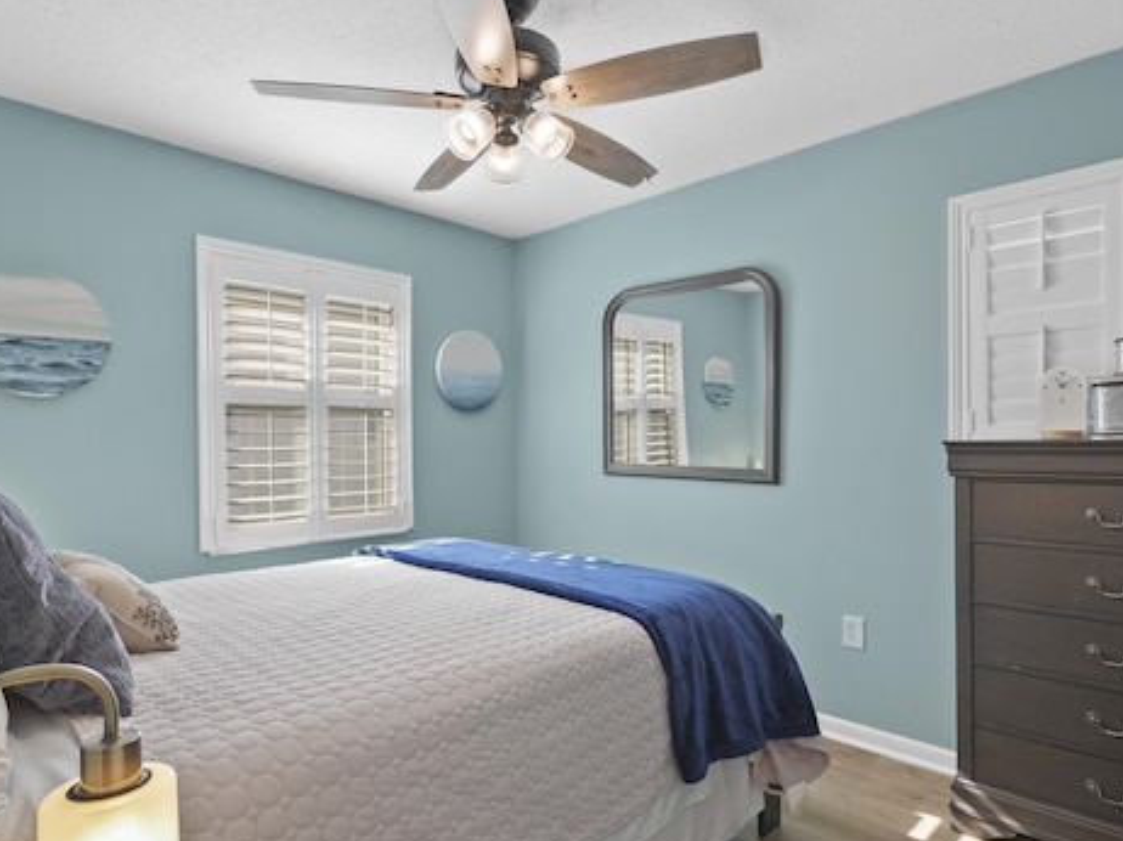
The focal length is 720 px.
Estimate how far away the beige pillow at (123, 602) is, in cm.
163.9
